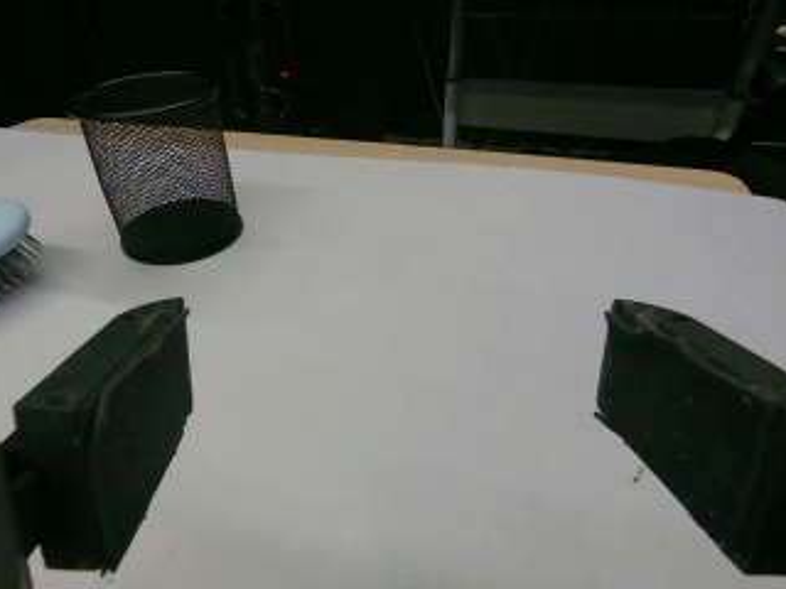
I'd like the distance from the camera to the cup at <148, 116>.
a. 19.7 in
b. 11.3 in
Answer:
b. 11.3 in
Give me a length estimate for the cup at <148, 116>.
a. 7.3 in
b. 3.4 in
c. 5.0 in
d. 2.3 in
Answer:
c. 5.0 in
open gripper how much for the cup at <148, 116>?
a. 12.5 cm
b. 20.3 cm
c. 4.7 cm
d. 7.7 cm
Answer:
d. 7.7 cm
